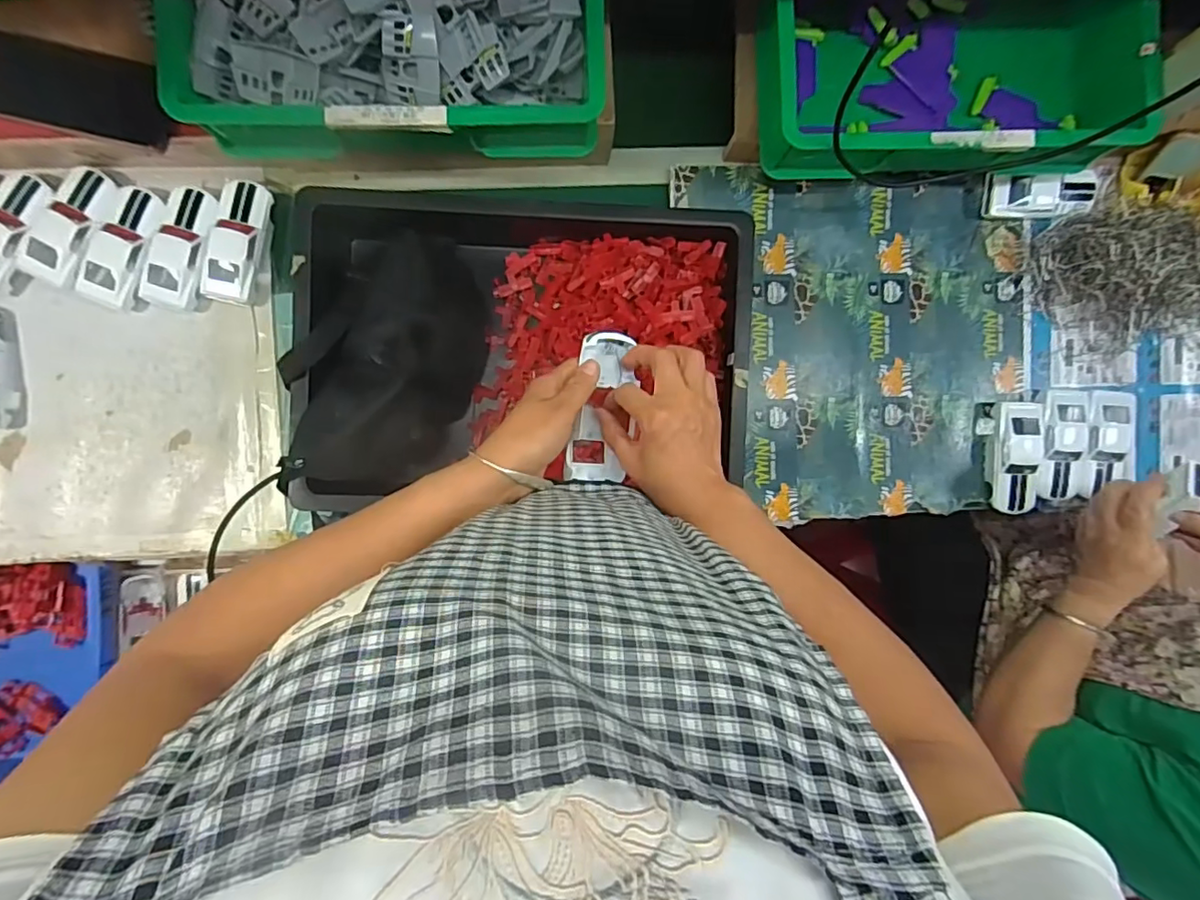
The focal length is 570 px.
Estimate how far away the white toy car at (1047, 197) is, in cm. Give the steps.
Edges: (983, 199), (1098, 192)
True span ≈ 13.2 cm
Span in the image = √((1098 - 983)² + (199 - 192)²) = 115 px
Depth = focal length · true span / span in the image = 570 · 13.2 / 115 = 65.4 cm
